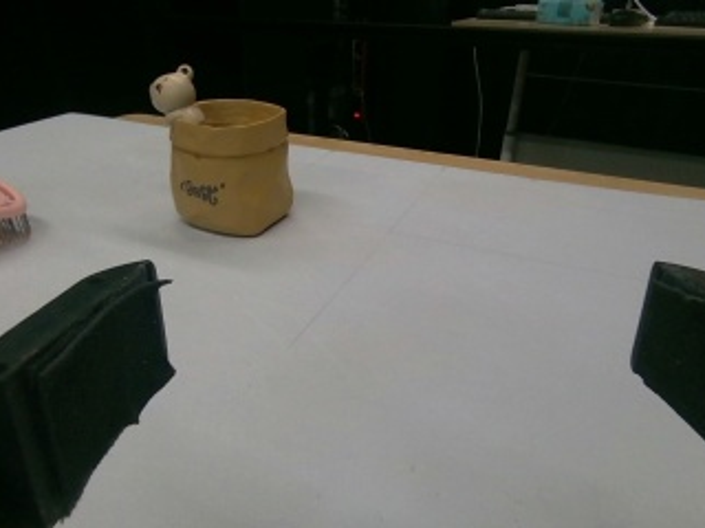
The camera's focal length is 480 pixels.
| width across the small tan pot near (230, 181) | 76 mm |
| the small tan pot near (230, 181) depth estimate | 305 mm |
